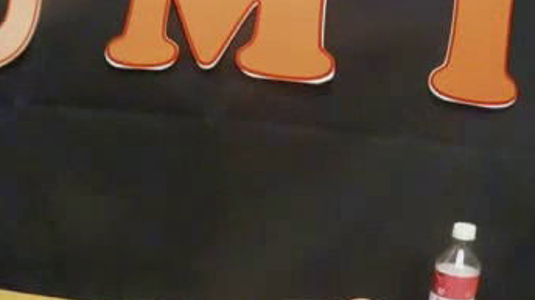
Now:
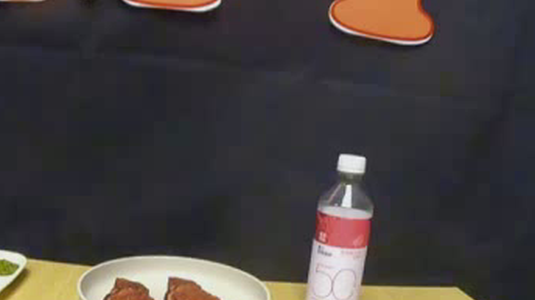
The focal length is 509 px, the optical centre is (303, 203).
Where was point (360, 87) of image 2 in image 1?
[455, 149]
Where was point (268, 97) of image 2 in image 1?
[378, 160]
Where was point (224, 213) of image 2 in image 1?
[341, 262]
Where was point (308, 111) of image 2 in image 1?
[410, 171]
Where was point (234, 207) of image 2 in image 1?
[349, 257]
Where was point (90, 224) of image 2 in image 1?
[213, 275]
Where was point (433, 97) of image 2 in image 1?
[517, 155]
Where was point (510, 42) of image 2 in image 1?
out of view
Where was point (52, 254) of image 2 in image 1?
out of view
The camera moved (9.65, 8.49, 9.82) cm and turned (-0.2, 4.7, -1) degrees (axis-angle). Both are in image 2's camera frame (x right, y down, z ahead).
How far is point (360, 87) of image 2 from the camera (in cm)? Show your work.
Same point in image 1: (455, 149)
Lens distortion: too large to triangulate
Estimated depth: about 66.0 cm
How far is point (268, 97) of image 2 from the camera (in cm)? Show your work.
Same point in image 1: (378, 160)
Lens distortion: too large to triangulate
Estimated depth: about 64.5 cm
